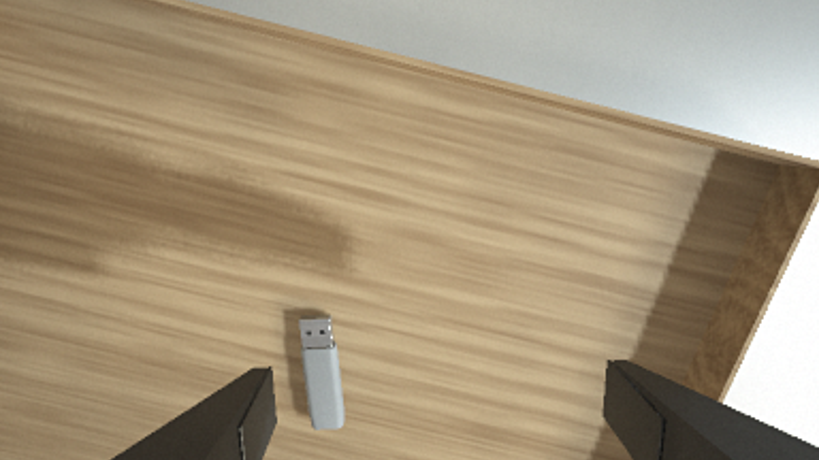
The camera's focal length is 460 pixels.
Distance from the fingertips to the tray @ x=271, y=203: 9.4 centimetres.
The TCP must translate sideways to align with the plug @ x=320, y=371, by 4.0 centimetres to the left.
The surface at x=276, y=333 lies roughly 8.7 centimetres from the fingertips.
